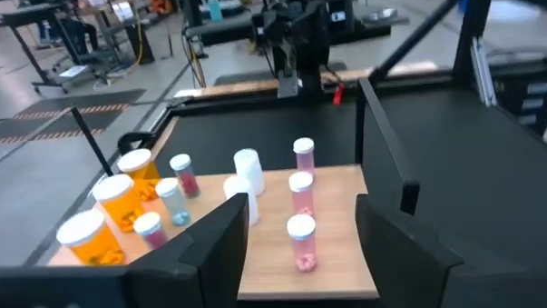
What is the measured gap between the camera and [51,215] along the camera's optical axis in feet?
5.92

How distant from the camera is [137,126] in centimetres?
263.4

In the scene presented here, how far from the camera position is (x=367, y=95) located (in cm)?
31.7

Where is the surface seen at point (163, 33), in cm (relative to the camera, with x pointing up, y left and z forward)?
(206.0, 187.3, 501.1)

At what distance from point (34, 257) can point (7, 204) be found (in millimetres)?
686

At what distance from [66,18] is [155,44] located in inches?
47.05

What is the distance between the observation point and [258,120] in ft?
2.25

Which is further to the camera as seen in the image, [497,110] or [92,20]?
[92,20]

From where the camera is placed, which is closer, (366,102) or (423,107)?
(366,102)

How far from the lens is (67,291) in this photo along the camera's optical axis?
0.04 m

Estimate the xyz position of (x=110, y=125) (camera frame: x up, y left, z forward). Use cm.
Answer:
(26.0, 151.3, 272.3)

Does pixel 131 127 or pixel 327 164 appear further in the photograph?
pixel 131 127

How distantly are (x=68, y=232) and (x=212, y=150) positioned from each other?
324 mm

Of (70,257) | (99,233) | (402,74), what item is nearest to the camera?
(99,233)

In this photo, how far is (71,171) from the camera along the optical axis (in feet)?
7.16

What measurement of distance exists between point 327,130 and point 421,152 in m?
0.18

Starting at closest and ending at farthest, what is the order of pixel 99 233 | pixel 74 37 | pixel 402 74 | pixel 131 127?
pixel 99 233, pixel 402 74, pixel 131 127, pixel 74 37

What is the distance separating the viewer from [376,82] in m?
0.70

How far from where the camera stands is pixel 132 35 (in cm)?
414.1

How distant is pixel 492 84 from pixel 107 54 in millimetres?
4611

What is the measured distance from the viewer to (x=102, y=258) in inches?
12.83

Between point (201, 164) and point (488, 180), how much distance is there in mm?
482

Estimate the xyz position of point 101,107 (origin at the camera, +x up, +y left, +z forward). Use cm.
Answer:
(48.7, 181.6, 309.4)
